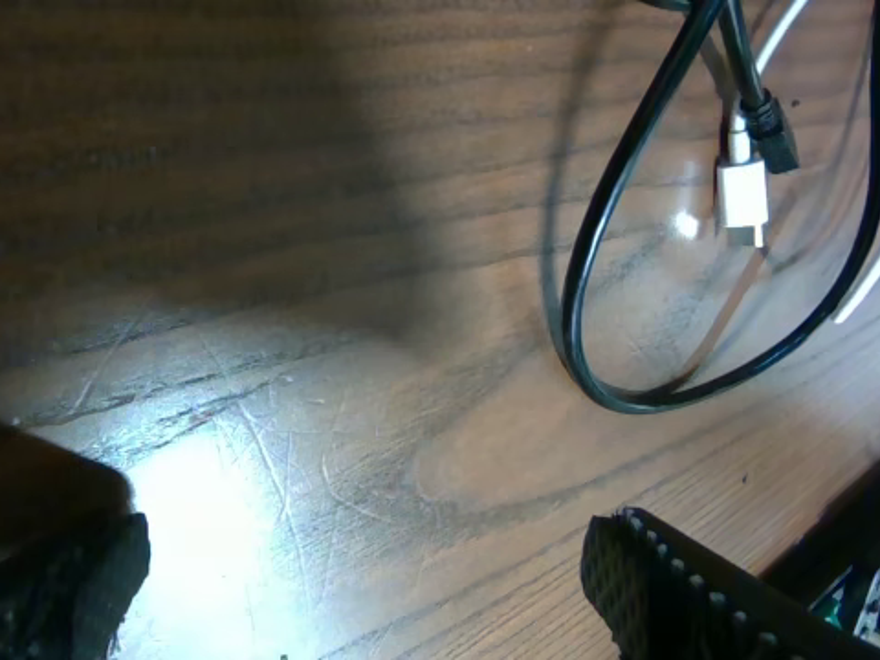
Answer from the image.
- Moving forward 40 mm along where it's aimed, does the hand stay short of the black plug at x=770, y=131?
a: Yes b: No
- a
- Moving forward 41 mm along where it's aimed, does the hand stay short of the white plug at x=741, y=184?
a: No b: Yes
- b
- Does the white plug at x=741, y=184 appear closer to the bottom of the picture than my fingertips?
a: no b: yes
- a
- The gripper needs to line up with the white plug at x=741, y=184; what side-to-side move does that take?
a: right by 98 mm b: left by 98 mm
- a
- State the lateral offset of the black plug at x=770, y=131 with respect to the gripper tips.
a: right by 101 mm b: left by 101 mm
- a
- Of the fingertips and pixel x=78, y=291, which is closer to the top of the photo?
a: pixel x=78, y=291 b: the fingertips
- a
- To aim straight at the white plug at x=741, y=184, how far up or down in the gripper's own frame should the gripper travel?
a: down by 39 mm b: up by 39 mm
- b
